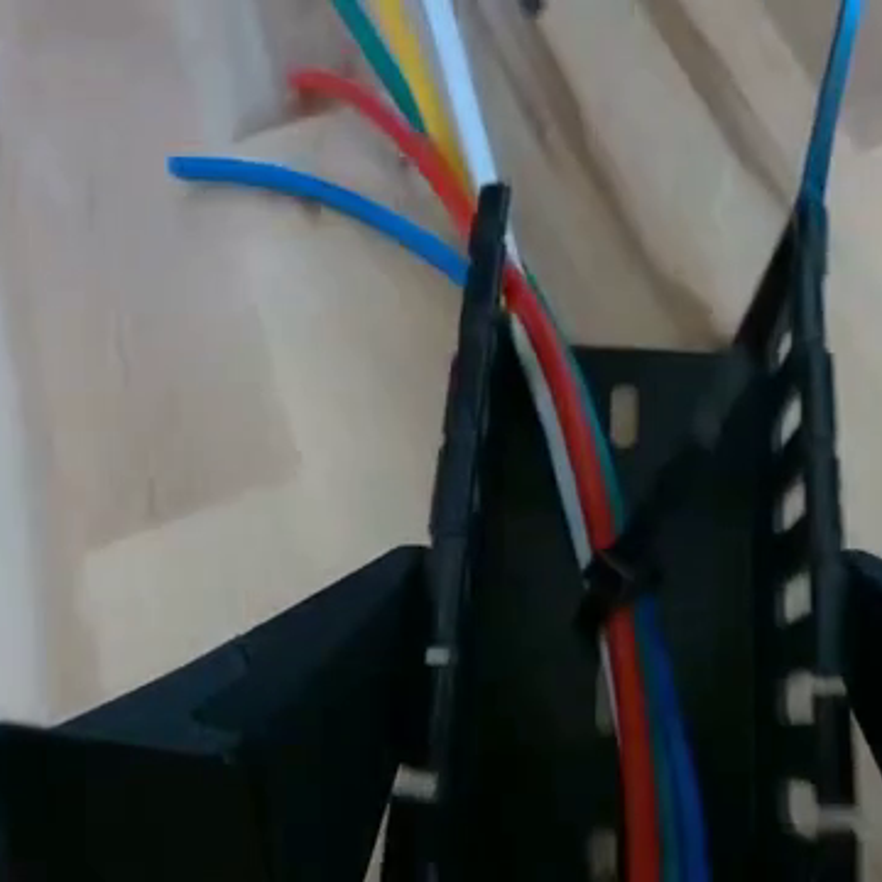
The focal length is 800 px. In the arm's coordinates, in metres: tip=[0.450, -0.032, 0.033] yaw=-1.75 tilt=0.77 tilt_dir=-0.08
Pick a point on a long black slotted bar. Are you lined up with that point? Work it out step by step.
Long black slotted bar: pixel (537, 711)
Spot straight below the gripper: (638, 619)
Gap right in the picture ≈ -0.017 m
Gap up in the picture ≈ -0.014 m
Picture right, in the arm's axes = (cos(yaw), sin(yaw)) = (cos(-1.75), sin(-1.75)) = (-0.178, -0.984)
Picture up, in the arm's axes = (-sin(yaw), cos(yaw)) = (0.984, -0.178)
Move = gap right × picture right + gap up × picture up = -0.017 × (-0.178, -0.984) + (-0.014) × (0.984, -0.178) = (-0.011, 0.019) m
Target = tip + move = (0.450, -0.032) + (-0.011, 0.019) = (0.439, -0.013) m
Distance to move = √((-0.011)² + 0.019²) = 0.022 m
Lined up (within 0.02 m)? 0.022 ≥ 0.02, so no
